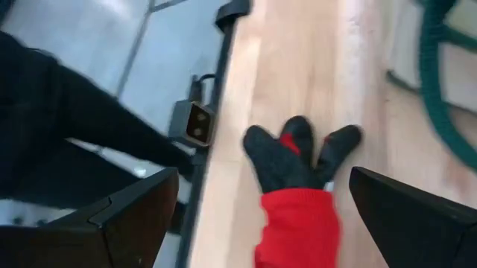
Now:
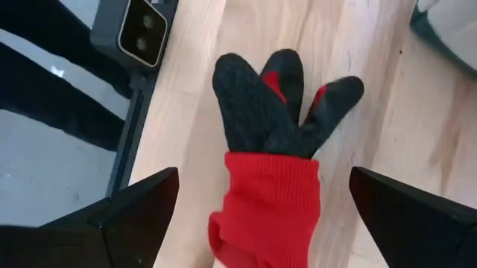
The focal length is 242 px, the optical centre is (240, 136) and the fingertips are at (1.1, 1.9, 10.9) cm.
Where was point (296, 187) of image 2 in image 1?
[313, 211]
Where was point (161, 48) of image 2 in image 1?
[209, 133]
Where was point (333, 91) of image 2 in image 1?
[334, 137]
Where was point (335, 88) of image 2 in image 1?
[336, 135]
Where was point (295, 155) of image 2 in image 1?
[308, 187]
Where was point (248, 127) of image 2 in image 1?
[270, 172]
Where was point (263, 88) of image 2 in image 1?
[277, 143]
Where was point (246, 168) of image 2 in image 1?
[274, 202]
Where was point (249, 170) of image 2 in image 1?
[276, 203]
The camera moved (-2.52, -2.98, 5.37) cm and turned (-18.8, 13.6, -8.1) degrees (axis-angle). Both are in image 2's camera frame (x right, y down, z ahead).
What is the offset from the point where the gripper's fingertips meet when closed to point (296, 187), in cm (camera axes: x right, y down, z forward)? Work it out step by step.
Same point in image 1: (313, 211)
Lens distortion: small
Corrected for the turn = (313, 211) rotated by (18.8, -13.6, 8.1) degrees = (246, 133)
Parallax in y = 133 - 187 = -54 px
Pixels from centre = 133 - 136 = -3 px
Depth = (focal length × move down - pixels from centre × move ahead) / parallax = (242 × (-2.98) - (-3) × 5.37) / (-54) = (-721.16 - (-16.11)) / (-54) = -705.05 / (-54) = 13.1 cm
Right of the camera = (x - centre x) × depth / focal length = (296 - 240) × 13.1 / 242 = 3.0 cm
Down from the camera = (y - centre y) × depth / focal length = (187 - 136) × 13.1 / 242 = 2.8 cm
From the fingertips = (right, down, depth) - fingertips = (3.0, 2.8, 13.1) - (1.1, 1.9, 10.9) = (1.9, 0.9, 2.2) cm
Between the fingers? no
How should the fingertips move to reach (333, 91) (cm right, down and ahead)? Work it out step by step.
Same point in image 1: (334, 137)
Lens distortion: small
Corrected for the turn = (334, 137) rotated by (18.8, -13.6, 8.1) degrees = (279, 67)
Parallax in x = 279 - 333 = -54 px
Pixels from centre = 279 - 240 = 39 px
Depth = (focal length × move right - pixels from centre × move ahead) / parallax = (242 × (-2.52) - 39 × 5.37) / (-54) = (-609.84 - 209.43) / (-54) = -819.27 / (-54) = 15.2 cm
Right of the camera = (x - centre x) × depth / focal length = (333 - 240) × 15.2 / 242 = 5.8 cm
Down from the camera = (y - centre y) × depth / focal length = (91 - 136) × 15.2 / 242 = -2.8 cm
From the fingertips = (right, down, depth) - fingertips = (5.8, -2.8, 15.2) - (1.1, 1.9, 10.9) = (4.7, -4.7, 4.3) cm
Between the fingers? no
